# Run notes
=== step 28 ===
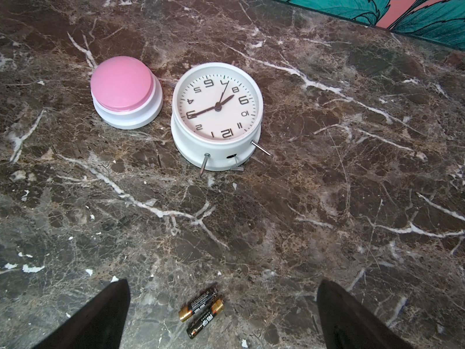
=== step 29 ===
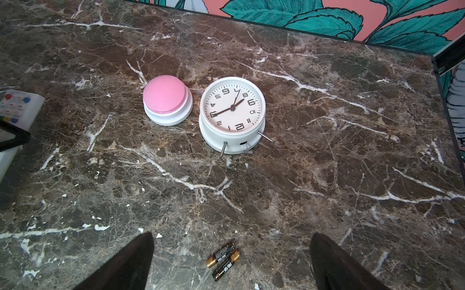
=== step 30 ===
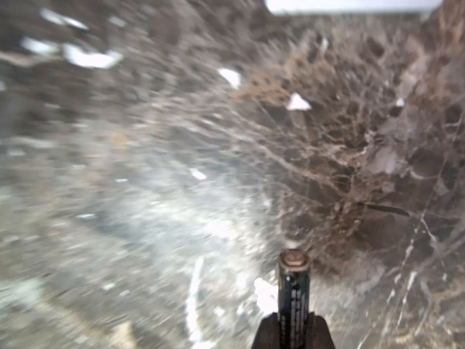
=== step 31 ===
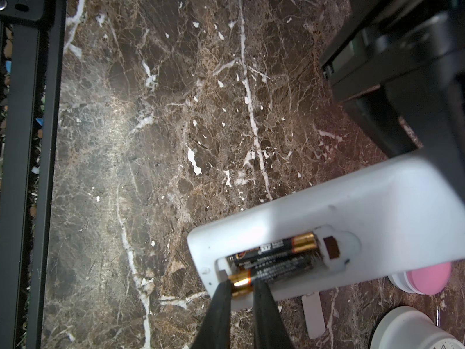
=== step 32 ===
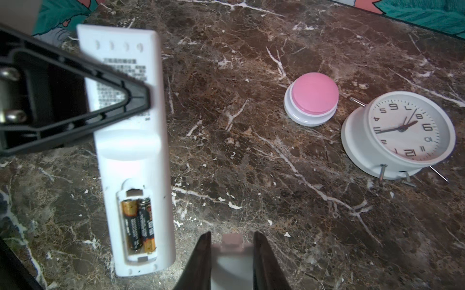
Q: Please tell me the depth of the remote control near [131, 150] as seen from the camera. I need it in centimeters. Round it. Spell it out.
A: Twelve centimetres.
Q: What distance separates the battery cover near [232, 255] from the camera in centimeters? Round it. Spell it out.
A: Nine centimetres.
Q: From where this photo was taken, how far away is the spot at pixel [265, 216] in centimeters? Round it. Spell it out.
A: Twenty-five centimetres.
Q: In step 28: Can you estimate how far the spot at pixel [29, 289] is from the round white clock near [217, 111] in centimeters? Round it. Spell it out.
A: Twenty-six centimetres.
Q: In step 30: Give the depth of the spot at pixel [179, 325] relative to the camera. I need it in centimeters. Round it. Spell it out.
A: Fourteen centimetres.
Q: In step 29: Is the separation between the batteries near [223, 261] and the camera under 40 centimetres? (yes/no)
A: Yes.
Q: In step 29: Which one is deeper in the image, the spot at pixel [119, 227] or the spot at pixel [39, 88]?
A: The spot at pixel [39, 88].
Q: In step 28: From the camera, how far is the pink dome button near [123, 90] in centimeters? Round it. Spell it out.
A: Twenty-three centimetres.
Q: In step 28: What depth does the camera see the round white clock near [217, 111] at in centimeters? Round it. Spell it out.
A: Twenty-two centimetres.
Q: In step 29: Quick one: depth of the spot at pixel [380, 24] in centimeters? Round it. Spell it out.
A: Thirty-seven centimetres.
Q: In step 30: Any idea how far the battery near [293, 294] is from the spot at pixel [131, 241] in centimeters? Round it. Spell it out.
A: Nine centimetres.
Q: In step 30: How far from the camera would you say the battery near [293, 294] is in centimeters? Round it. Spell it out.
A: Eight centimetres.
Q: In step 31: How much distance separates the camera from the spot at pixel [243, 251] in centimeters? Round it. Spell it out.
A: Nine centimetres.
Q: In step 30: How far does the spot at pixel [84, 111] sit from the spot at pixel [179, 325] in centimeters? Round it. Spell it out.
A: Ten centimetres.
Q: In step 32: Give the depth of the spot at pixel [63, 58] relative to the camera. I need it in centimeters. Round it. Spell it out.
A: Nine centimetres.
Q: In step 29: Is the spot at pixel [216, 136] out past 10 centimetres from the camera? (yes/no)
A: Yes.
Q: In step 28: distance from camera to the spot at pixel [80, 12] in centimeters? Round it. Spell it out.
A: Twenty-nine centimetres.
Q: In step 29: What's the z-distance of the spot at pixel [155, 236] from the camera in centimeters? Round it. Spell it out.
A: Twenty-three centimetres.
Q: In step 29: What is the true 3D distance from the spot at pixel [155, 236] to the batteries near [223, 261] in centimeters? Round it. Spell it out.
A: Ten centimetres.
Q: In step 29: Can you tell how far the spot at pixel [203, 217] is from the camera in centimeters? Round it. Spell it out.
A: Twenty-four centimetres.
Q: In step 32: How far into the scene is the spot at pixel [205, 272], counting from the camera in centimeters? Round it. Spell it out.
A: Seven centimetres.
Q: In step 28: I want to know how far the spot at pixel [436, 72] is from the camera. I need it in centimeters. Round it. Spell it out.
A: Thirty-five centimetres.
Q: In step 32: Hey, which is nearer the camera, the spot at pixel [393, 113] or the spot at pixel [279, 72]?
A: The spot at pixel [393, 113].
